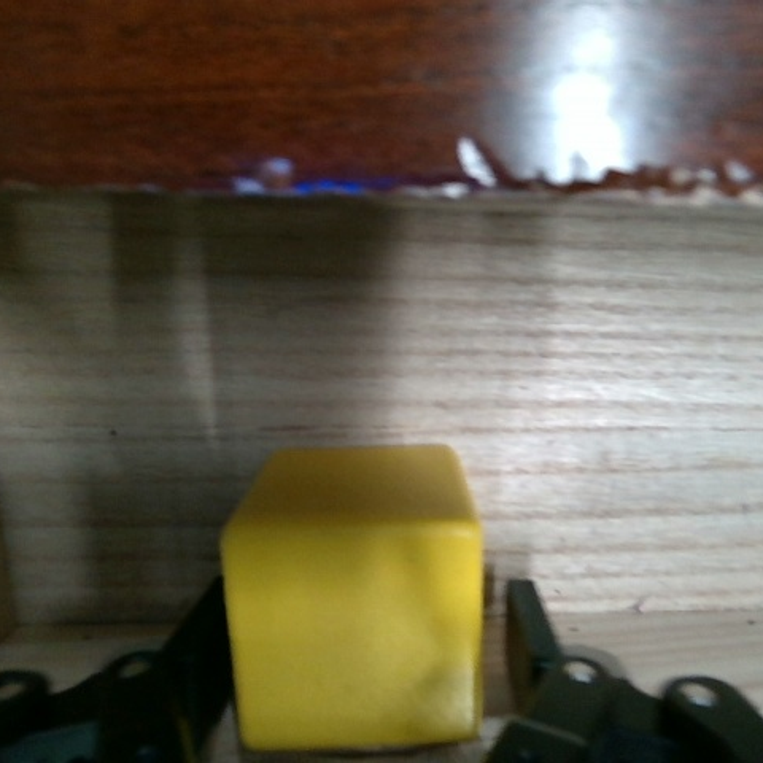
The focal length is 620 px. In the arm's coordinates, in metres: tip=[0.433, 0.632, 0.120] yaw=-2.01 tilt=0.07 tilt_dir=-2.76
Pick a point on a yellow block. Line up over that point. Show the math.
Yellow block: pixel (355, 628)
Where the gripper would land: (379, 607)
Gap right in the image: about -0.004 m
Gap up in the image: about 0.019 m (as if seen from straight overhead; perspective puts the point's pixel below the landing spot)
Image right, in the arm's axes = (cos(yaw), sin(yaw)) = (cos(-2.01), sin(-2.01)) = (-0.425, -0.905)
Image up, in the arm's axes = (-sin(yaw), cos(yaw)) = (0.905, -0.425)
Move = gap right * image right + gap up * image up = -0.004 * (-0.425, -0.905) + 0.019 * (0.905, -0.425) = (0.019, -0.004) m
New position = tip + move = (0.433, 0.632) + (0.019, -0.004) = (0.452, 0.628) m
Length of the move = sqrt(0.019^2 + (-0.004)^2) = 0.019 m
Lined up before moving (within 0.02 m)? 0.019 < 0.02, so yes
